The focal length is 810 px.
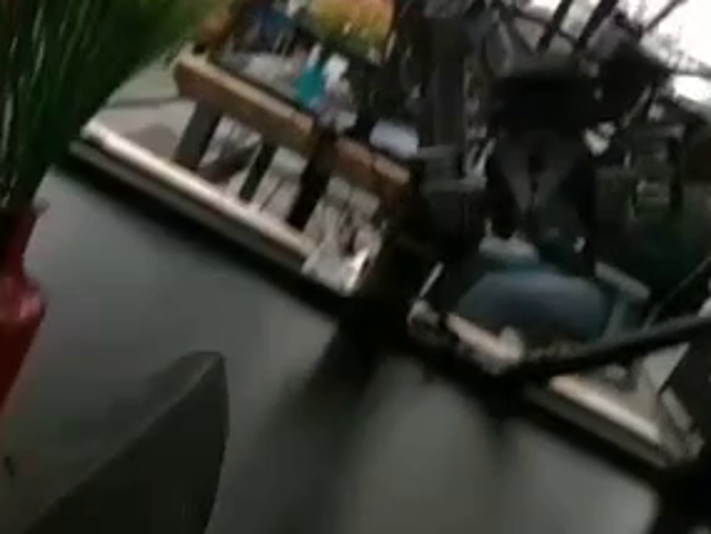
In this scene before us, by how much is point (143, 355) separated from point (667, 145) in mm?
371

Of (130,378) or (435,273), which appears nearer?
(130,378)

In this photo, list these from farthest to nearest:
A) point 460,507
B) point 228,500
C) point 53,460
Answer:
1. point 460,507
2. point 228,500
3. point 53,460

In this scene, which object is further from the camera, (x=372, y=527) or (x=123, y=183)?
(x=123, y=183)

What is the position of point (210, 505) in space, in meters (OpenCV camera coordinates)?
(-0.017, 0.029, 0.101)

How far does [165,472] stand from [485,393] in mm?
704

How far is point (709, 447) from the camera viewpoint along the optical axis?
765 millimetres

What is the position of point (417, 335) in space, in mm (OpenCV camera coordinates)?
(62, 67, 791)

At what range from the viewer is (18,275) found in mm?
328

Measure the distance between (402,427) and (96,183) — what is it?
0.40 meters

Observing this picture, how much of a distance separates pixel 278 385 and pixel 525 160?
0.758 ft

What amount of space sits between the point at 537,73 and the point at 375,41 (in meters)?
2.04

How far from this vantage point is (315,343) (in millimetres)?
685

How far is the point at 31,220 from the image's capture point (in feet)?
1.04

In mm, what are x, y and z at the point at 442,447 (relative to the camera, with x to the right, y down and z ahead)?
(67, 136, 609)

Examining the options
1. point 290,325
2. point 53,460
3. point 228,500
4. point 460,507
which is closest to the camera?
point 53,460

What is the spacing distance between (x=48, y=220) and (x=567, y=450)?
1.599 ft

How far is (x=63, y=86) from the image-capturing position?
11.56 inches

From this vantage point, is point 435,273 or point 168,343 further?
point 435,273

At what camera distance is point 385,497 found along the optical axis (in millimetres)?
501

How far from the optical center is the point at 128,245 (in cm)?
68.7

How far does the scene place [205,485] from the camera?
0.330 feet

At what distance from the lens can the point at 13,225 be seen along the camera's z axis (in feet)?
1.03
